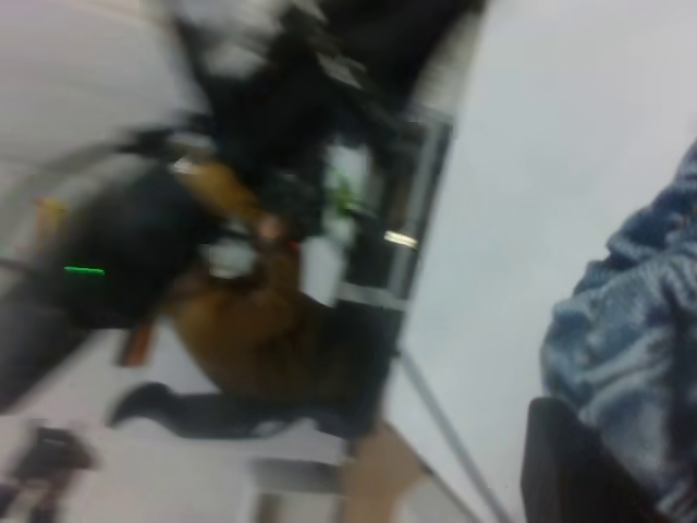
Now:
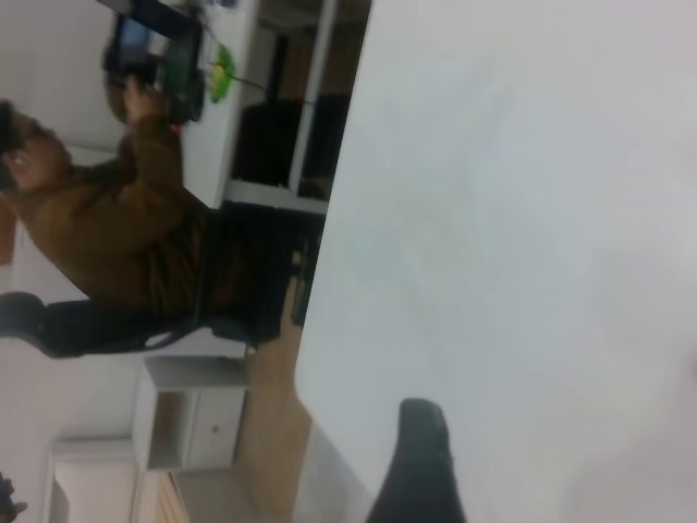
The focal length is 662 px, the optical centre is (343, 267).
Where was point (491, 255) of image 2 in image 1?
[520, 287]
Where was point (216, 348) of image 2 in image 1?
[318, 456]
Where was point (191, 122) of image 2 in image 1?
[310, 239]
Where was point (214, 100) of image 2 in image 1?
[331, 221]
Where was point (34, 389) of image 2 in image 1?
[153, 485]
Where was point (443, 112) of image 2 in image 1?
[494, 202]
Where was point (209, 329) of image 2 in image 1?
[313, 422]
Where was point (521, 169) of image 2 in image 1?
[537, 230]
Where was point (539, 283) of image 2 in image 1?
[546, 298]
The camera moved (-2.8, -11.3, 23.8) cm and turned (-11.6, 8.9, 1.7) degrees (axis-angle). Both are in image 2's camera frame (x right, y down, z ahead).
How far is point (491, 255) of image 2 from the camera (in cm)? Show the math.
In image 1: (520, 287)
Lens distortion: small
With the camera's turn undone = (520, 287) rotated by (11.6, -8.9, -1.7) degrees = (413, 149)
Parallax in y = 149 - 255 = -106 px
Pixels from centre = 149 - 267 = -118 px
Depth = (focal length * move down - pixels from centre * move ahead) / parallax = (662 * (-11.3) - (-118) * 23.8) / (-106) = (-7480.6 - (-2808.4)) / (-106) = -4672.2 / (-106) = 44.1 cm
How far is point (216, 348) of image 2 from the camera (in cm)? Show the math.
In image 1: (318, 456)
Lens distortion: small
With the camera's turn undone = (318, 456) rotated by (11.6, -8.9, -1.7) degrees = (220, 321)
Parallax in y = 321 - 348 = -27 px
Pixels from centre = 321 - 267 = 54 px
Depth = (focal length * move down - pixels from centre * move ahead) / parallax = (662 * (-11.3) - 54 * 23.8) / (-27) = (-7480.6 - 1285.2) / (-27) = -8765.8 / (-27) = 324.7 cm
